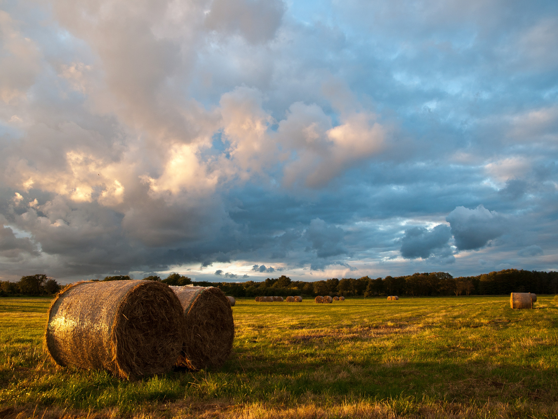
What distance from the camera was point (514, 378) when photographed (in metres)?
7.67

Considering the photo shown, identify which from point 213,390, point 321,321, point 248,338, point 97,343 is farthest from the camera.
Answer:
point 321,321

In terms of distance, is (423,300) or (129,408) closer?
(129,408)

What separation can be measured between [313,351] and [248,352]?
2089mm

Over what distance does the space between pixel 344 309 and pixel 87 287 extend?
29.6m

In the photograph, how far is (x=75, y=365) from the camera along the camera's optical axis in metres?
8.67

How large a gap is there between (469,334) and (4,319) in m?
25.8

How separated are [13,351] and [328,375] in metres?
9.08

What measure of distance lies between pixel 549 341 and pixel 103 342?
44.2 ft

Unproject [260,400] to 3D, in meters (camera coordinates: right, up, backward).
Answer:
(-0.34, -3.47, -6.28)

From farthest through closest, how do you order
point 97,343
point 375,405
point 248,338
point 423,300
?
point 423,300, point 248,338, point 97,343, point 375,405

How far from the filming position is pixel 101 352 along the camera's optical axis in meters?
8.10

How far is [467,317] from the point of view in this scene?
21.3 meters

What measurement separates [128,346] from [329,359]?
5.40 meters

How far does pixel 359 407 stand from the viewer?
18.5 ft

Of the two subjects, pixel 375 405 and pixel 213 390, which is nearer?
pixel 375 405

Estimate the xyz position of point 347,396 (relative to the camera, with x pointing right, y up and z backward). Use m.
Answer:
(1.32, -3.57, -6.57)

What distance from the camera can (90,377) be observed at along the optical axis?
773 centimetres

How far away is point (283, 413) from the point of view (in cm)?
541

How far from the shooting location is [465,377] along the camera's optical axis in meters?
7.90

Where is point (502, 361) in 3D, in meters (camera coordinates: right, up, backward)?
(6.02, -4.10, -9.14)

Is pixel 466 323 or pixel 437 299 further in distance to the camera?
pixel 437 299

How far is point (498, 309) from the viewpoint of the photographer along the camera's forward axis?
27875 millimetres
